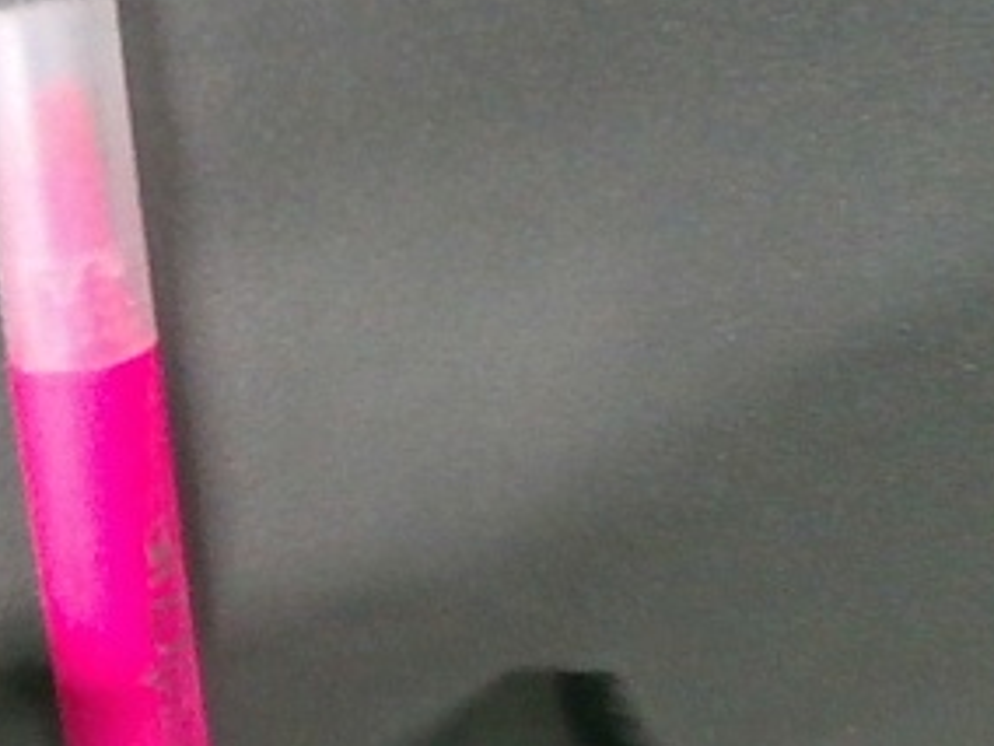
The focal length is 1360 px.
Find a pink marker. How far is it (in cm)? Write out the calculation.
Pixel: (43, 64)
Endpoints: (40, 563), (178, 543)
Size in pixels = sqrt((178 - 40)^2 + (563 - 543)^2) = 139 px
Physical size: about 1.5 cm
Distance = focal length * physical size / size in pixels = 1360 * 1.5 / 139 = 14.7 cm
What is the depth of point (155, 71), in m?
0.141
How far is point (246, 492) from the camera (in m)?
0.153
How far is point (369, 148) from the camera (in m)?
0.144
